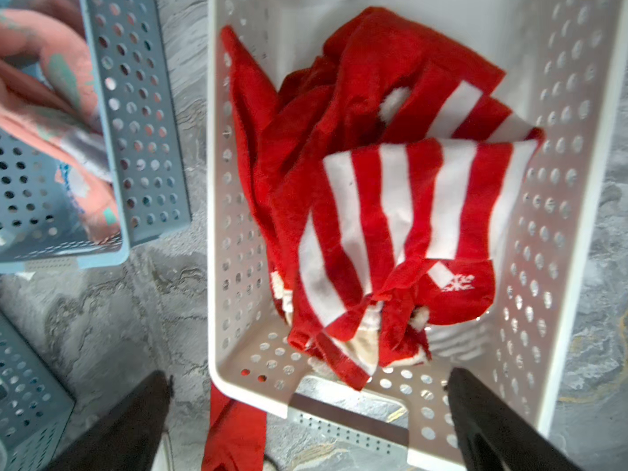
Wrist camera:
left/right distance from the fingertips to the white basket at (544, 15)
Tell me briefly.
=> About 14.6 centimeters to the right.
Ignoring left-right and up-down, how far ahead of the fingers along the approach axis is the white basket at (544, 15)? Tell me briefly.
=> Around 16.2 centimeters forward.
Is the tool tip left of the back blue basket at (31, 236)? Reply YES or NO.
=> NO.
Along the gripper's pointing direction, how far is the fingertip plane from the back blue basket at (31, 236)? Tell me briefly.
=> 22.9 centimeters ahead.
Using the camera on my hand, how far up or down is the white basket at (544, 15) from where I point? Tell me briefly.
=> Shift 11.2 centimeters up to line up.
